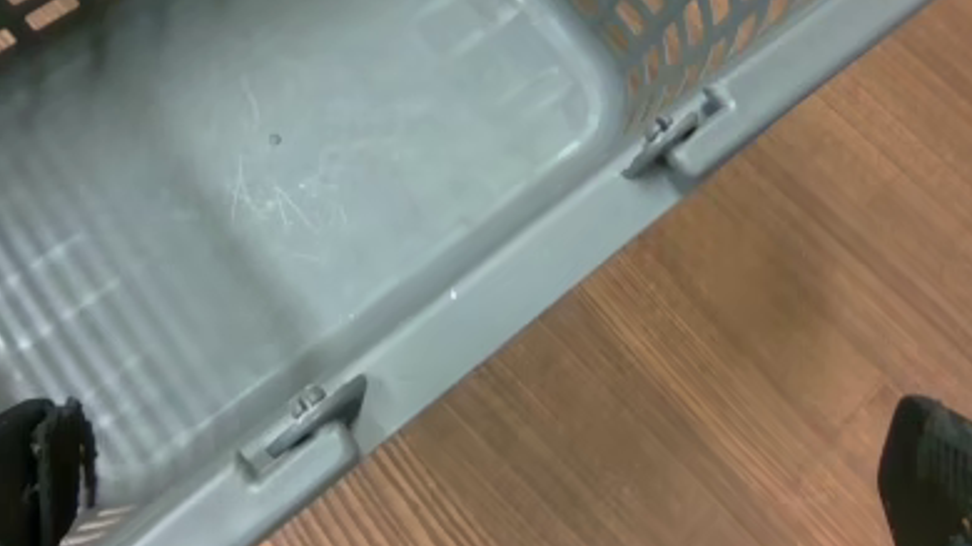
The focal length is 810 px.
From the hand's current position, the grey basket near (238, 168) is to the left.
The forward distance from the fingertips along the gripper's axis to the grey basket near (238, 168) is 308 millimetres.
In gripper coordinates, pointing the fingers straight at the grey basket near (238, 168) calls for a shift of 127 millimetres left and 121 millimetres down.
